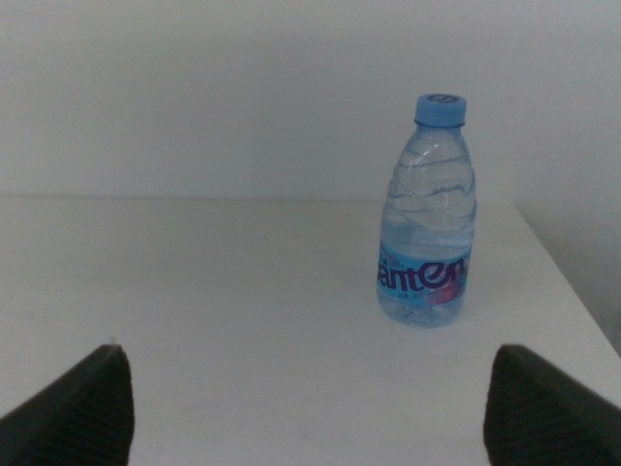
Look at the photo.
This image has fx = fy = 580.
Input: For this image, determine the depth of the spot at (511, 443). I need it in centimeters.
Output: 10.9
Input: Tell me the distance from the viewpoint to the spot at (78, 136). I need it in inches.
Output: 24.4
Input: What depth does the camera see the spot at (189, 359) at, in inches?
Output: 16.2
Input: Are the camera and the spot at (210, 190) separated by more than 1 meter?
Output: No
